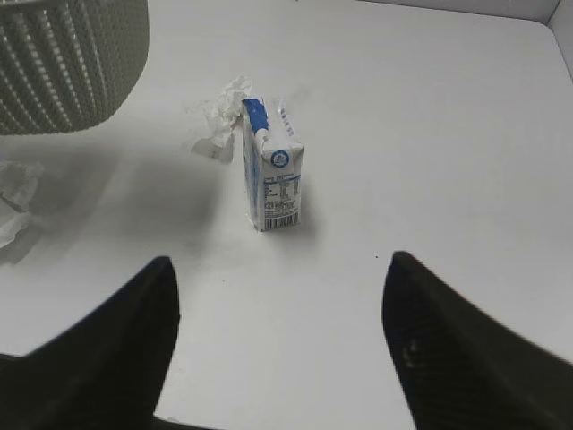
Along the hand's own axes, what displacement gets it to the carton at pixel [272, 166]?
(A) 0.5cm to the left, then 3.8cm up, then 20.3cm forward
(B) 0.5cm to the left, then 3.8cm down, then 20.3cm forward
(B)
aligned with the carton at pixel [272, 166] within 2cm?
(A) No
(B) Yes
(A)
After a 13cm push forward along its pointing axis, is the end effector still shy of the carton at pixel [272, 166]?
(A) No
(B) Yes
(B)
